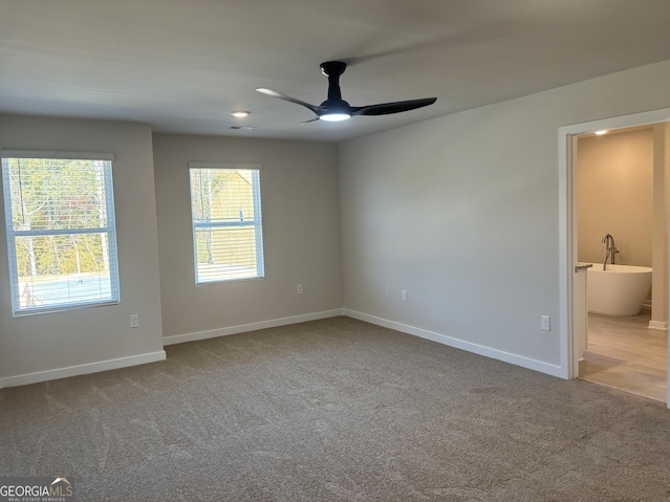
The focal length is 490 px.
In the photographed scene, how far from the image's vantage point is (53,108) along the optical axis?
13.4 feet

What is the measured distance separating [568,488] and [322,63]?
2.74m

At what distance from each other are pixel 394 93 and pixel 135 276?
9.94 feet

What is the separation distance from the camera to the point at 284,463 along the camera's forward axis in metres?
2.86

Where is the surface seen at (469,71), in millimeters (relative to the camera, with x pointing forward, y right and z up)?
(3394, 923, 1233)

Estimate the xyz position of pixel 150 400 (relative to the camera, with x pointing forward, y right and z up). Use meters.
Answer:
(3.92, -1.46, -1.19)

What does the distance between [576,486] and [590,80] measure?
2.86m

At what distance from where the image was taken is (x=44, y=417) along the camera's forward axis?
3640 mm

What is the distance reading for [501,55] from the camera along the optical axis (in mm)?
3039

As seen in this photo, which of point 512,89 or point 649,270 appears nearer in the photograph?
point 512,89

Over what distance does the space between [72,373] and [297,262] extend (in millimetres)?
2906

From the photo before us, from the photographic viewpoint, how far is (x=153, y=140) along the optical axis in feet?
18.1

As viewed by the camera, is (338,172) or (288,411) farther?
(338,172)

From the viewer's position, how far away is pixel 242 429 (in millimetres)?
3346

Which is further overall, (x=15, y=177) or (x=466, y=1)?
(x=15, y=177)

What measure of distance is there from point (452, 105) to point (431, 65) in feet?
4.48

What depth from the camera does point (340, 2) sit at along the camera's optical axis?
2190 mm

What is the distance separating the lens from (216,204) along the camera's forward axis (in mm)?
5963

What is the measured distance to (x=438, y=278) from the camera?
531 centimetres

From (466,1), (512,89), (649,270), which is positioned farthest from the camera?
(649,270)

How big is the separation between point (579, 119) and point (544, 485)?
2.70m

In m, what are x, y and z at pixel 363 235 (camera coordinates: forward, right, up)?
(6.43, 0.37, 0.21)

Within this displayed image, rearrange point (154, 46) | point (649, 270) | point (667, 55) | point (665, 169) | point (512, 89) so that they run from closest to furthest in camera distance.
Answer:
1. point (154, 46)
2. point (667, 55)
3. point (512, 89)
4. point (665, 169)
5. point (649, 270)
